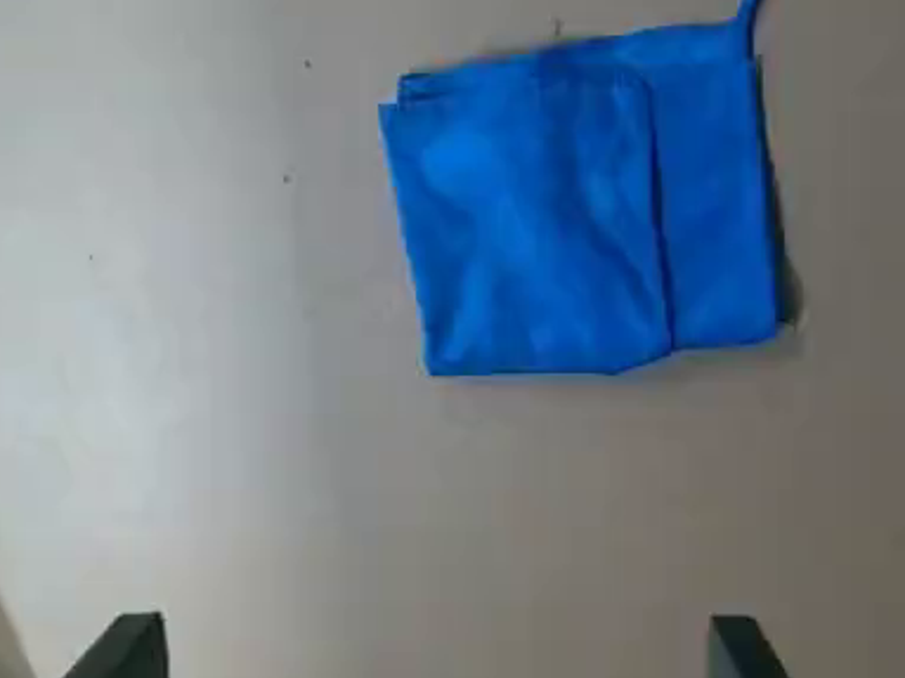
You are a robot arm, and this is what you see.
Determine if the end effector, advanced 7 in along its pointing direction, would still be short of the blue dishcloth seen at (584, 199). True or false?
true

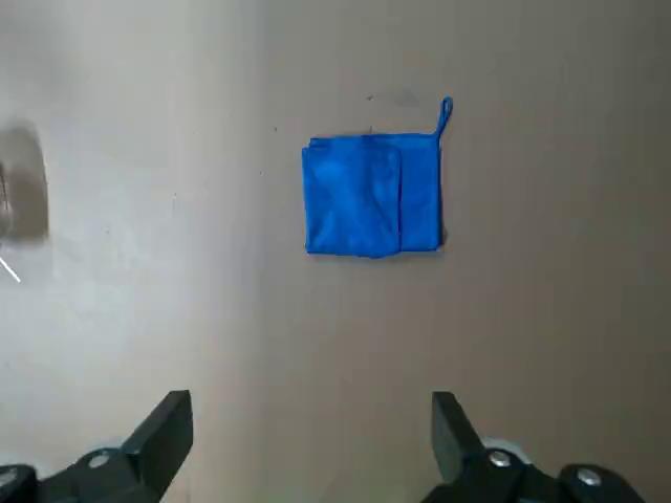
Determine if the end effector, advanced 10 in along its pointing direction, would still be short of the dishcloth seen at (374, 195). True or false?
true

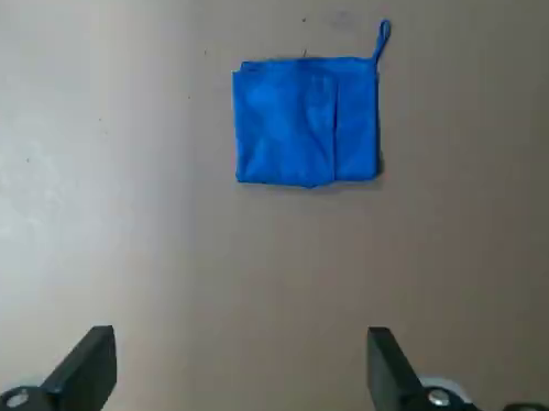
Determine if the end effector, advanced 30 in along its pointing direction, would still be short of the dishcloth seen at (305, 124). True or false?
false

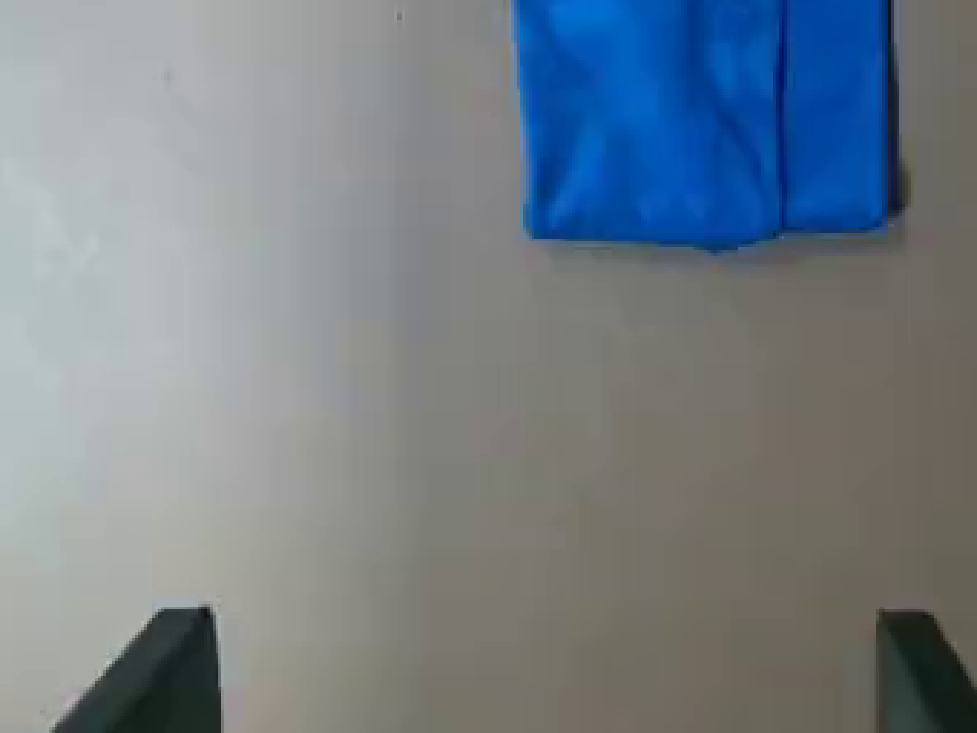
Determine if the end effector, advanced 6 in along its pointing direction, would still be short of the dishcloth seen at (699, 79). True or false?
true

